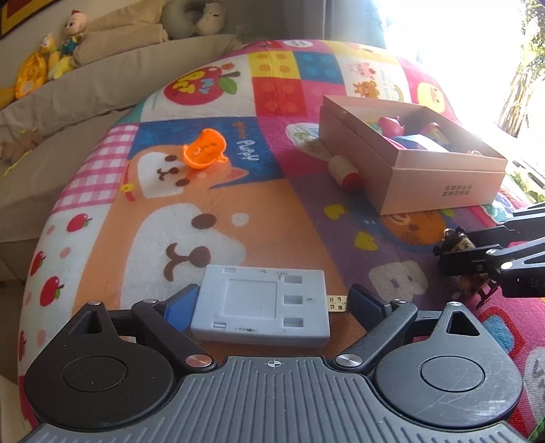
<question>Checking: how far is the surface at [300, 119] from the surface at [447, 117]? Round it.</question>
<answer>47 cm</answer>
<question>If I'm looking through this camera, how far away is the surface at [203, 126]? Round it.</question>
<answer>37 cm</answer>
<question>From the camera, how far is the surface at [459, 318]? Round it.</question>
<answer>7 cm</answer>
<question>Camera distance of the surface at [447, 117]? Round it.</question>
<answer>54 cm</answer>
